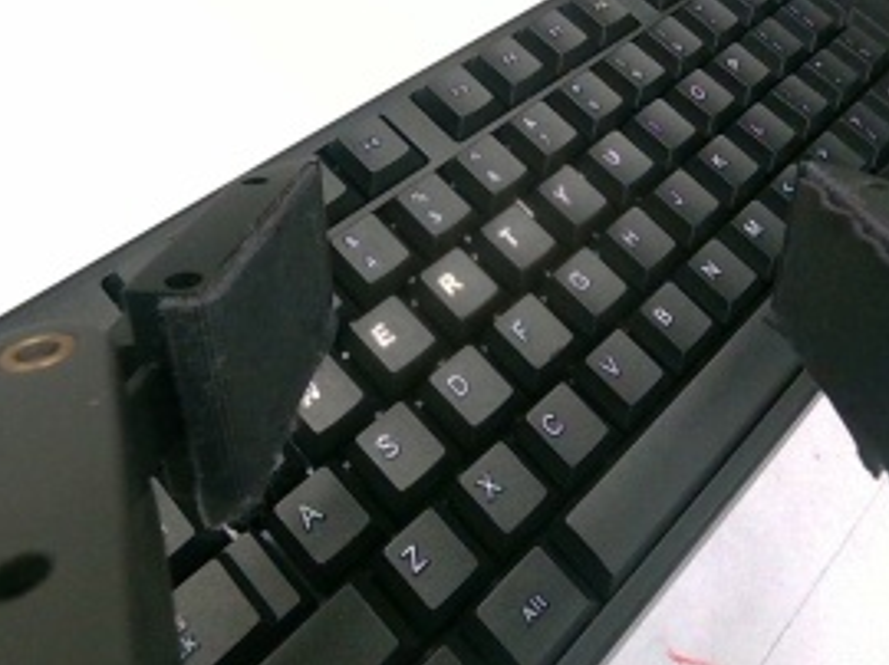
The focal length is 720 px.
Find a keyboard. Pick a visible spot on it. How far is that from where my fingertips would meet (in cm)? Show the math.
Where the fingertips would meet: pixel (538, 245), depth: about 10.8 cm
Keyboard: pixel (558, 393), depth: about 15.0 cm
Ahead = object depth - fingertip depth = 15.0 - 10.8 = 4.2 cm
Right of the fingertips: about 0.6 cm
Down from the fingertips: about 2.9 cm
Straight-line distance = sqrt(ahead^2 + right^2 + down^2) = sqrt(4.2^2 + 0.6^2 + 2.9^2) = 5.1 cm
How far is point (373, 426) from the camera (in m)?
0.140
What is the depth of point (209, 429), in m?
0.078
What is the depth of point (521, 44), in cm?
20.2
